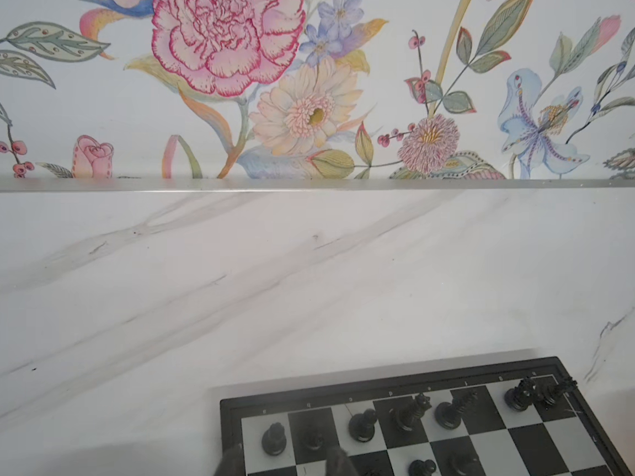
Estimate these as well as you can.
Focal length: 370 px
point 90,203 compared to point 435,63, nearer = Point 90,203.
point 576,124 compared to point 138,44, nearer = Point 138,44.
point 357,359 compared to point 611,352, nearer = Point 357,359.
